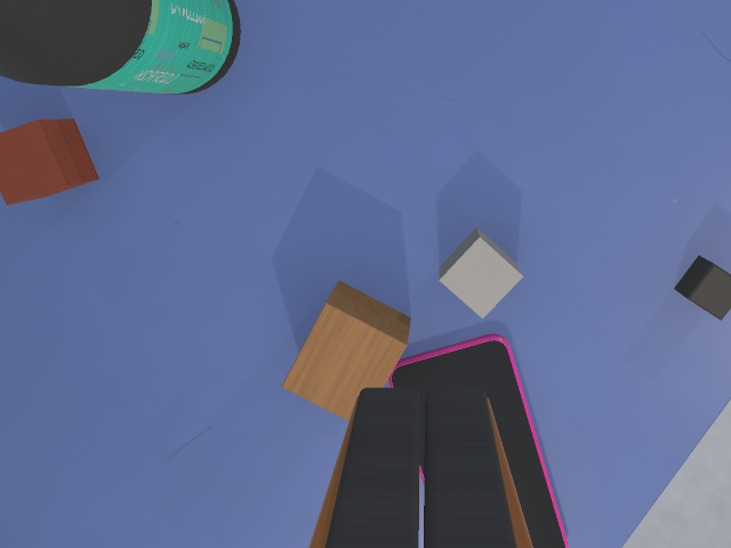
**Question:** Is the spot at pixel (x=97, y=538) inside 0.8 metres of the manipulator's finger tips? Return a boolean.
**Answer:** True

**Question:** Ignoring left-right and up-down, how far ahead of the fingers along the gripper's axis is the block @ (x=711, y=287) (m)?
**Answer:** The axial distance from the jaws to the block @ (x=711, y=287) is 0.26 metres.

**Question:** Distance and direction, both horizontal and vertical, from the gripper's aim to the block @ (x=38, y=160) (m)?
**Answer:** To center the block @ (x=38, y=160) on the tool axis, the gripper moves 0.20 metres left and 0.02 metres up.

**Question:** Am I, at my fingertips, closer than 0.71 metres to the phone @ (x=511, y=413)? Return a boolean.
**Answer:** True

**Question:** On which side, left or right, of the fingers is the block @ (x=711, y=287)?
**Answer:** Horizontally, the block @ (x=711, y=287) is offset from the gripper to the right.

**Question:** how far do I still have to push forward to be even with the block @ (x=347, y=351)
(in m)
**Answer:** Projected onto the approach axis, the distance from the fingertips to the block @ (x=347, y=351) comes to 0.24 metres.

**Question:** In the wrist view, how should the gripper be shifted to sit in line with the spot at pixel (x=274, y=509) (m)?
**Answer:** Depth aside, aligning with the spot at pixel (x=274, y=509) needs a move of 0.09 metres left and 0.20 metres down.

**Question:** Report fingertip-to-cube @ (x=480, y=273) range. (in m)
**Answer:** The cube @ (x=480, y=273) is located 0.26 metres from the end effector's fingertips.

